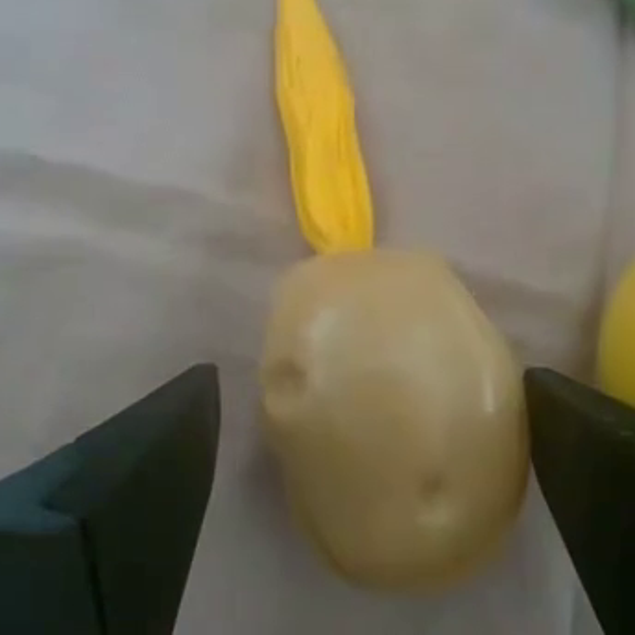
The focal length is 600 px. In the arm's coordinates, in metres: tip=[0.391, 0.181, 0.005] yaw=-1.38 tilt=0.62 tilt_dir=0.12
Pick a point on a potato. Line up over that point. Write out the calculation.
Potato: at (394, 410)
Going straight down, the gripper lands at: (378, 402)
Offset right in the picture: about -0.001 m
Offset up in the picture: about -0.003 m
Picture right, in the arm's axes = (cos(yaw), sin(yaw)) = (cos(-1.38), sin(-1.38)) = (0.190, -0.982)
Picture up, in the arm's axes = (-sin(yaw), cos(yaw)) = (0.982, 0.190)
Move = offset right * picture right + offset up * picture up = -0.001 * (0.190, -0.982) + (-0.003) * (0.982, 0.190) = (-0.003, 0.000) m
Target = tip + move = (0.391, 0.181) + (-0.003, 0.000) = (0.388, 0.181) m
Distance to move = sqrt((-0.003)^2 + 0.000^2) = 0.003 m
Lined up before moving (within 0.02 m)? 0.003 < 0.02, so yes
